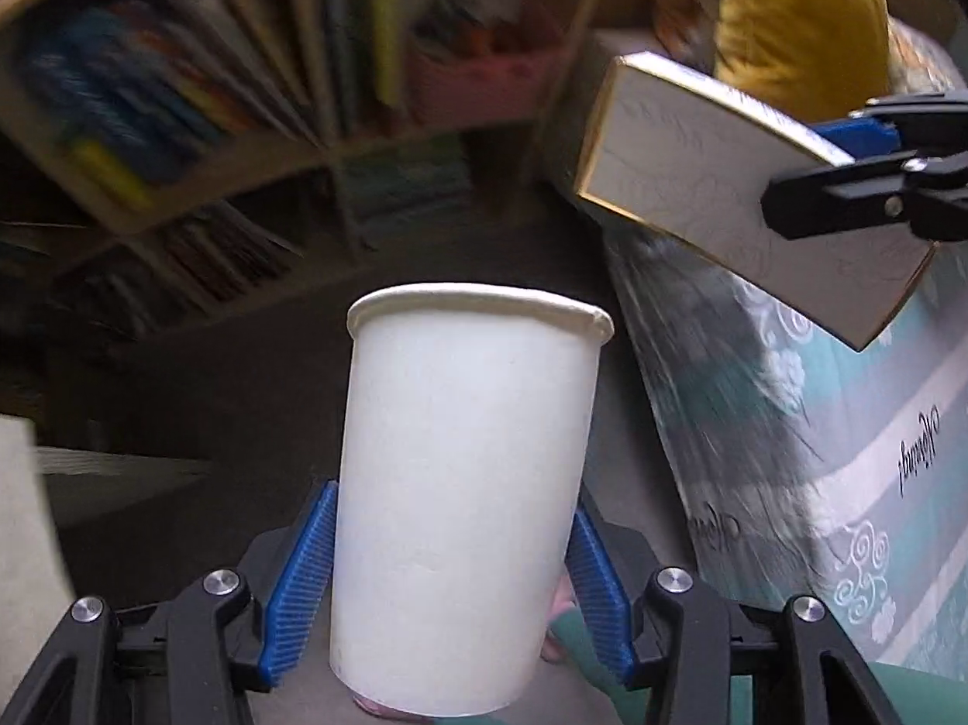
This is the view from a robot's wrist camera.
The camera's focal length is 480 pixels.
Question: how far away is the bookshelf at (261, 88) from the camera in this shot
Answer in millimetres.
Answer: 404 mm

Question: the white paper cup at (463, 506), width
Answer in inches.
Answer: 1.9 in

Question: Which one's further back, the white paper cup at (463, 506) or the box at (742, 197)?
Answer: the box

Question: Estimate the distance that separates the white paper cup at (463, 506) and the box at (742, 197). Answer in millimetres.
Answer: 115 mm

